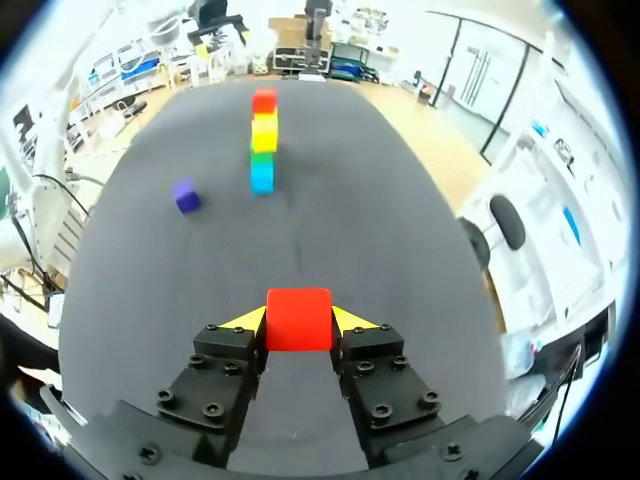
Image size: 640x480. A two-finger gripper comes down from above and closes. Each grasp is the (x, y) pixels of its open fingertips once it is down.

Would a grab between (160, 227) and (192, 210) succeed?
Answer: No

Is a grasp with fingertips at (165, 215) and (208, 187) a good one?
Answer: Yes

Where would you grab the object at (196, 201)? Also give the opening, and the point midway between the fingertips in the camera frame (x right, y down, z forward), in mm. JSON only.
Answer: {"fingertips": [[171, 209], [202, 193]], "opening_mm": 52, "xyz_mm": [-168, -45, 262]}

